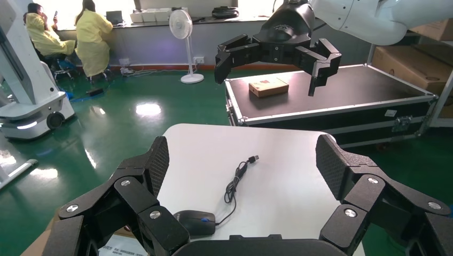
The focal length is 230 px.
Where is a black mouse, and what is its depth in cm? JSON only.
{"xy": [203, 226], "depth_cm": 47.5}
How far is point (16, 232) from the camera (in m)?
1.217
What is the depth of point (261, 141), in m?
0.752
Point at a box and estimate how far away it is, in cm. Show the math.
Location: (268, 87)
Endpoints: (250, 90), (287, 84)
Apparent size = sqrt((287 - 250)^2 + (90 - 84)^2) = 37 px
True size: about 26.1 cm
Depth = focal length * true size / apparent size = 230 * 26.1 / 37 = 162.2 cm
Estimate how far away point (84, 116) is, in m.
2.229
